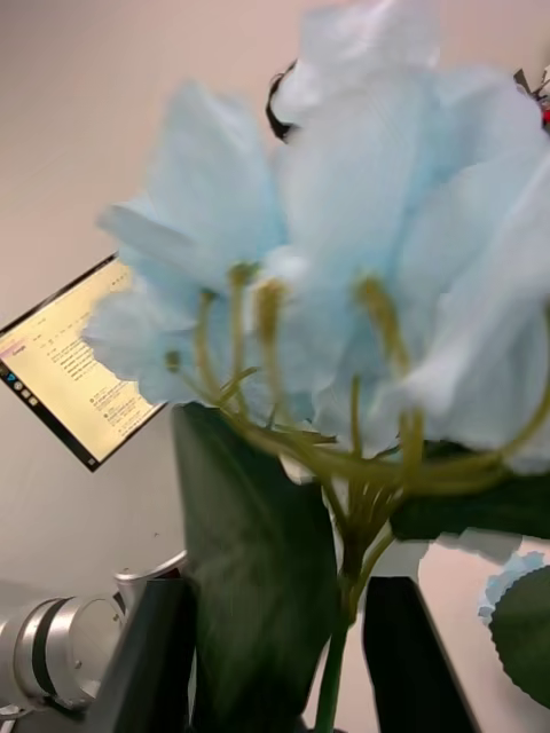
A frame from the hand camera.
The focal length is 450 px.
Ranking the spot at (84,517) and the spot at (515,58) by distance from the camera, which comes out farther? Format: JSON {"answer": "spot at (84,517)"}
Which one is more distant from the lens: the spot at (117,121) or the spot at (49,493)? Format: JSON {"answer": "spot at (49,493)"}
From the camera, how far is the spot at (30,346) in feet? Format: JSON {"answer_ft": 5.8}
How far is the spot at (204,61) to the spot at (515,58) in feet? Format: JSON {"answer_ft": 4.7}
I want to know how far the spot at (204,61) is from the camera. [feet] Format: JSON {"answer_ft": 6.6}
